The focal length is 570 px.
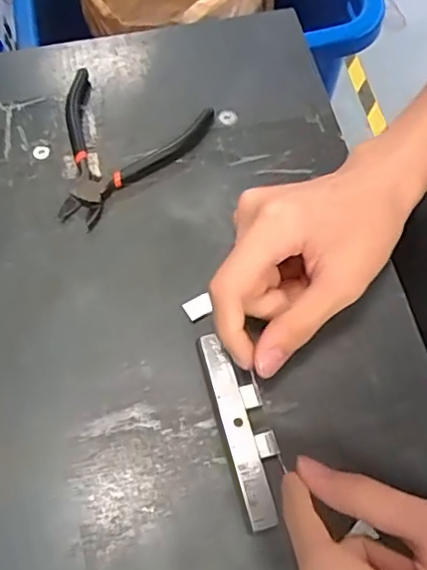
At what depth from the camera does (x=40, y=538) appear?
0.953ft

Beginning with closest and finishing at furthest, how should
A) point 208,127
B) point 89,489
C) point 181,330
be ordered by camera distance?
point 89,489
point 181,330
point 208,127

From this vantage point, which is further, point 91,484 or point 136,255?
point 136,255

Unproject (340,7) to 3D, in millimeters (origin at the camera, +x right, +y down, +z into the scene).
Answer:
(211, -465, 925)

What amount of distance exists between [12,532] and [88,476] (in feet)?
0.14

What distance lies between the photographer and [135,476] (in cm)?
30.1

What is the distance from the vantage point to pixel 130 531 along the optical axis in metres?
0.29

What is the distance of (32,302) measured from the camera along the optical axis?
0.34 meters

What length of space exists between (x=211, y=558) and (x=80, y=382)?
0.11 metres

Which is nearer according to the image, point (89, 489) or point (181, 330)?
point (89, 489)

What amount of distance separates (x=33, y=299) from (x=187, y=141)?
146 mm

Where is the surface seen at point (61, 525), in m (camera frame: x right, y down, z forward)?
(-0.077, 0.118, 0.293)

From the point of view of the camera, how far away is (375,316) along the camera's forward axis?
13.20 inches

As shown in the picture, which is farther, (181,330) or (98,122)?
(98,122)

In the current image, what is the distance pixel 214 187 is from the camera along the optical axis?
373 mm

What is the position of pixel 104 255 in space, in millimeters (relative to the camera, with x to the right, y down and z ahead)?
(-69, -20, 353)

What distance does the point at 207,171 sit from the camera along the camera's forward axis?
378 millimetres

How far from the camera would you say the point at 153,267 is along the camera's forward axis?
1.141 feet

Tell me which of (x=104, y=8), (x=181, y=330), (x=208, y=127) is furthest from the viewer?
(x=104, y=8)

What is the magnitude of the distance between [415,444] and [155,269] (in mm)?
171

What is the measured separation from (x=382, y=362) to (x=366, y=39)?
0.50m

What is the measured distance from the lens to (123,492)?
0.977 ft

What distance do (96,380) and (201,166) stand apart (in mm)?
157
